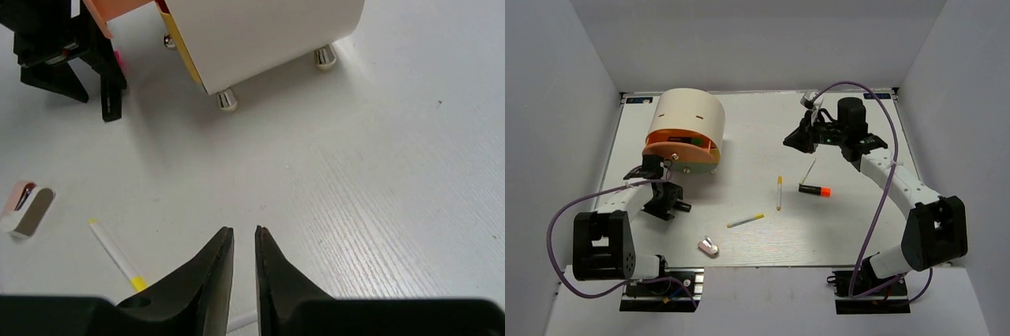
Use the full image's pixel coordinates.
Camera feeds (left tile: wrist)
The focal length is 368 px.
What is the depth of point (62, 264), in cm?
40.6
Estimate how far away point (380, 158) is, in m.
0.385
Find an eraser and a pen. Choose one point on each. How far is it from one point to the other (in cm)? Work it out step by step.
Eraser: pixel (28, 207), depth ≈ 41.3 cm
Pen: pixel (117, 255), depth ≈ 39.6 cm
Offset across the image ≈ 12.0 cm
Depth offset = 41.3 − 39.6 = 1.7 cm
Distance = √(offset across the image² + depth offset²) = √(12.0² + 1.7²) = 12.1 cm
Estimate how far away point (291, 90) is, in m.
0.438
